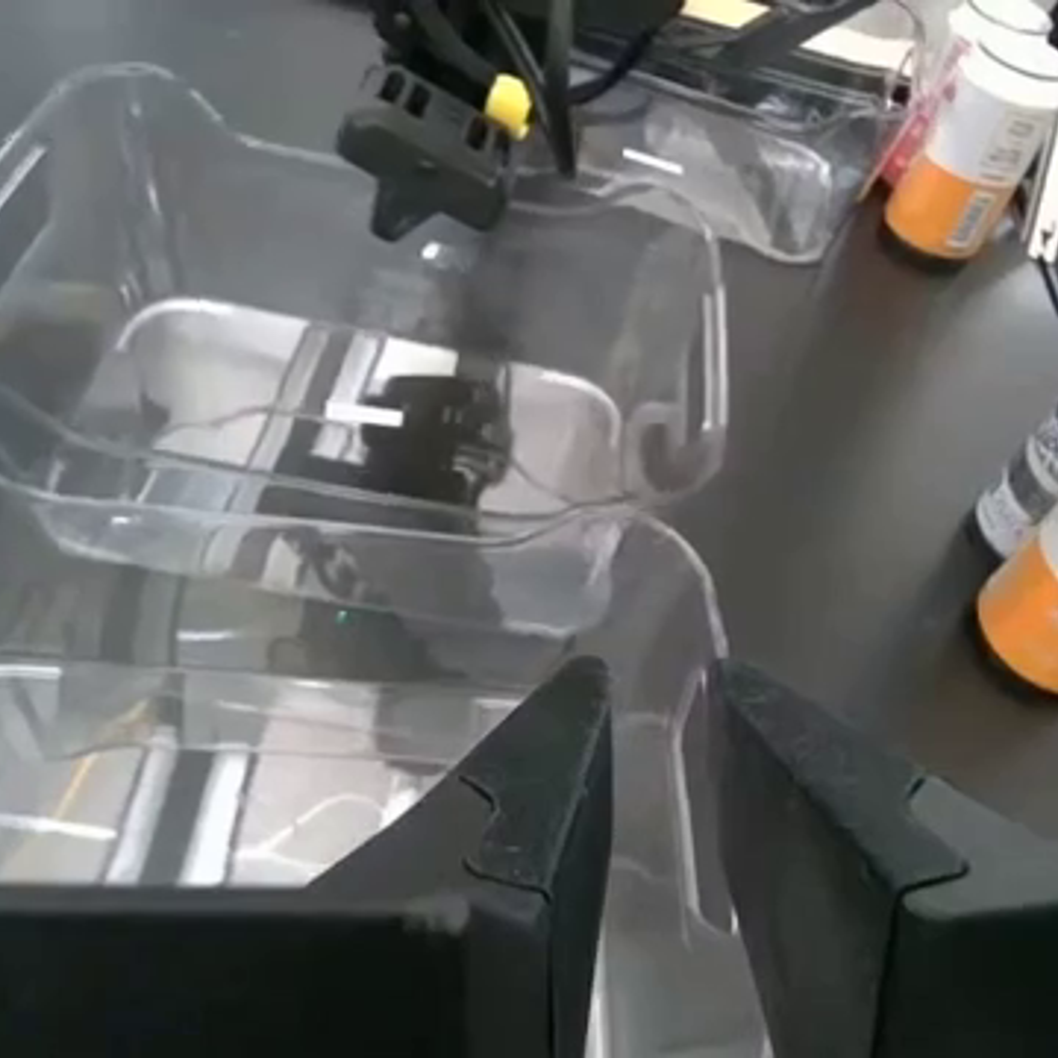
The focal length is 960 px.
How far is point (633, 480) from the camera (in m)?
0.434
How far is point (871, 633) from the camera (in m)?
0.411
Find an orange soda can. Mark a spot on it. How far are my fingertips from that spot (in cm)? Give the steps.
Where the fingertips would meet: pixel (672, 704), depth ≈ 11.0 cm
Orange soda can: pixel (1003, 92), depth ≈ 53.3 cm
Ahead = object depth - fingertip depth = 53.3 - 11.0 = 42.3 cm
Right of the fingertips ≈ 22.7 cm
Down from the fingertips ≈ -27.0 cm
Distance = sqrt(ahead^2 + right^2 + down^2) = sqrt(42.3^2 + 22.7^2 + (-27.0)^2) = 55.1 cm
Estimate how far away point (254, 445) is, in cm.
40.2
